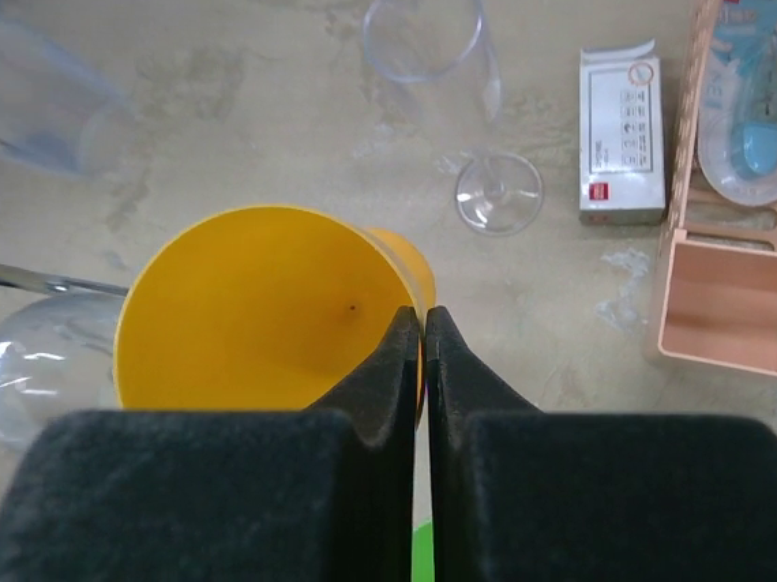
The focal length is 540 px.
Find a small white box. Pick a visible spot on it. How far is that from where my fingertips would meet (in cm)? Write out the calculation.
Where the fingertips would meet: at (423, 319), depth ≈ 15.0 cm
Small white box: at (623, 187), depth ≈ 36.0 cm
Forward = object depth - fingertip depth = 36.0 - 15.0 = 21.0 cm
Right of the fingertips ≈ 13.3 cm
Down from the fingertips ≈ -6.6 cm
Straight-line distance = √(forward² + right² + down²) = √(21.0² + 13.3² + (-6.6)²) = 25.7 cm
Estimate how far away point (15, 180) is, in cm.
58.1
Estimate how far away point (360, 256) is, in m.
0.173
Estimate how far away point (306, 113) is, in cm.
49.1
